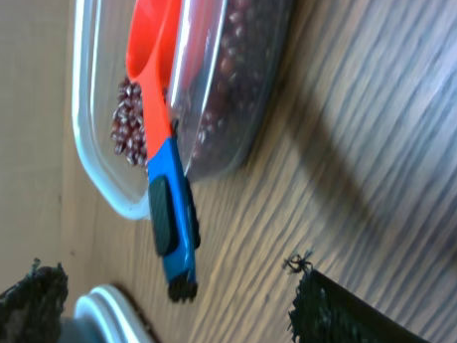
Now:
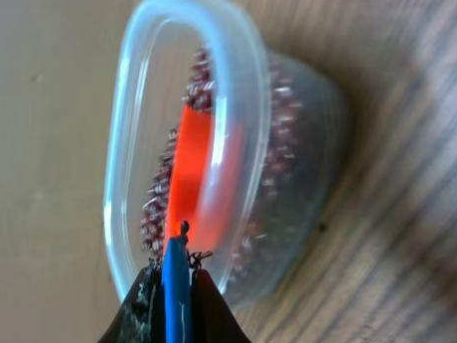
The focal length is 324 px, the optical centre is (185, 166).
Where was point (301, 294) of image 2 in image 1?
[269, 153]
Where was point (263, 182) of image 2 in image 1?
[231, 15]
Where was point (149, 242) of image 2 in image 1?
[121, 147]
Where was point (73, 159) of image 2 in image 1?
[21, 130]
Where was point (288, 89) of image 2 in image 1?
out of view
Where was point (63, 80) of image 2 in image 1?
[3, 41]
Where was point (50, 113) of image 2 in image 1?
out of view
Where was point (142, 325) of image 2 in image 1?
on the gripper
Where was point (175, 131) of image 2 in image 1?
hidden
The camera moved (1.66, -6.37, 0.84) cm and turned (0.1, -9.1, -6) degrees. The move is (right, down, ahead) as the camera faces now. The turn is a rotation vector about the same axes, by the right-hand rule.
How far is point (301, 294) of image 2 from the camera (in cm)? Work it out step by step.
In image 1: (269, 153)
Lens distortion: small
Corrected for the turn = (269, 153) rotated by (-0.1, 9.1, 6) degrees = (328, 165)
Parallax in y = 165 − 294 = -129 px
Pixels from centre = 165 − 166 = -1 px
Depth = (focal length × move down − pixels from centre × move ahead) ÷ parallax = (324 × (-6.37) − (-1) × 0.84) ÷ (-129) = (-2063.88 − (-0.84)) ÷ (-129) = -2063.04 ÷ (-129) = 16.0 cm
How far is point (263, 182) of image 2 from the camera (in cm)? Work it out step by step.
In image 1: (231, 15)
Lens distortion: small
Corrected for the turn = (231, 15) rotated by (-0.1, 9.1, 6) degrees = (301, 18)
Parallax in y = 18 − 182 = -164 px
Pixels from centre = 18 − 166 = -148 px
Depth = (focal length × move down − pixels from centre × move ahead) ÷ parallax = (324 × (-6.37) − (-148) × 0.84) ÷ (-164) = (-2063.88 − (-124.32)) ÷ (-164) = -1939.56 ÷ (-164) = 11.8 cm
